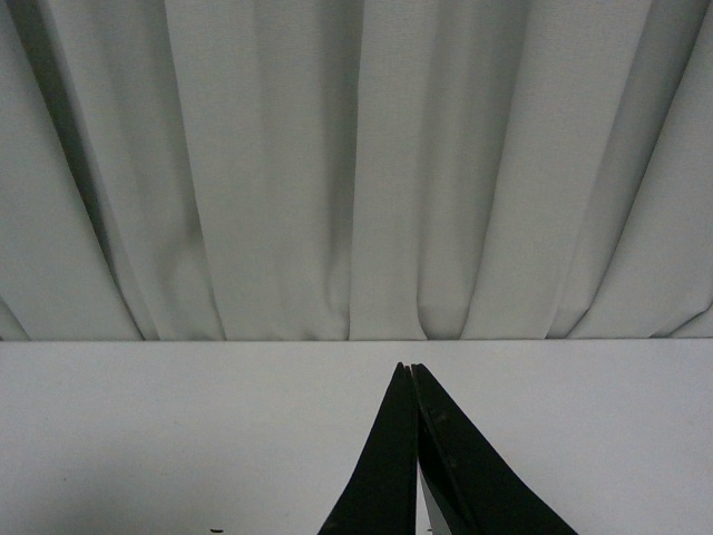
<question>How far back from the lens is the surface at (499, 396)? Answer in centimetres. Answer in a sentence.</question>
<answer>Relative to the camera, the surface at (499, 396) sits at a depth of 43.1 centimetres.</answer>
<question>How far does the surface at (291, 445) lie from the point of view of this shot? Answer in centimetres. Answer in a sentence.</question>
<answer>The camera sees the surface at (291, 445) at a depth of 38.9 centimetres.</answer>
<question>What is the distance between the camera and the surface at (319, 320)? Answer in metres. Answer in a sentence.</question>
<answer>Seen from the camera, the surface at (319, 320) lies at a depth of 0.484 metres.</answer>
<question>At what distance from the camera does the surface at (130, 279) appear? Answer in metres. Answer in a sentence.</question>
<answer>The distance from the camera to the surface at (130, 279) is 0.457 metres.</answer>
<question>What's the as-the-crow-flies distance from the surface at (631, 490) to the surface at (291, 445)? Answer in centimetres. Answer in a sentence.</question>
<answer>The 3D distance between the surface at (631, 490) and the surface at (291, 445) comes to 28.1 centimetres.</answer>
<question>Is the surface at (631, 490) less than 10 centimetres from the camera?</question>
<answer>No</answer>
